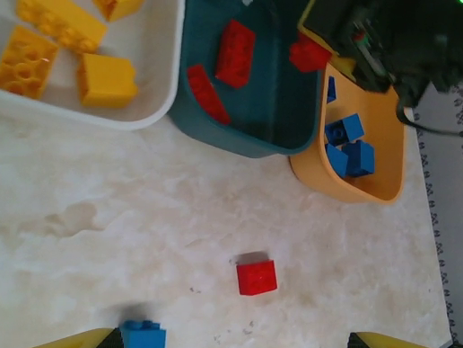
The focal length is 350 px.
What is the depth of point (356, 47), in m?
0.236
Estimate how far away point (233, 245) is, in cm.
38.0
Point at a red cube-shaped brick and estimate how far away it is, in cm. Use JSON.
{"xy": [257, 278], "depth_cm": 37.1}
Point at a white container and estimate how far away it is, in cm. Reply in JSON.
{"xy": [147, 36], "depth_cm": 33.6}
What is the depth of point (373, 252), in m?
0.519
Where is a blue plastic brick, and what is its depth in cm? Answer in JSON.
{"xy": [144, 337], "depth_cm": 28.3}
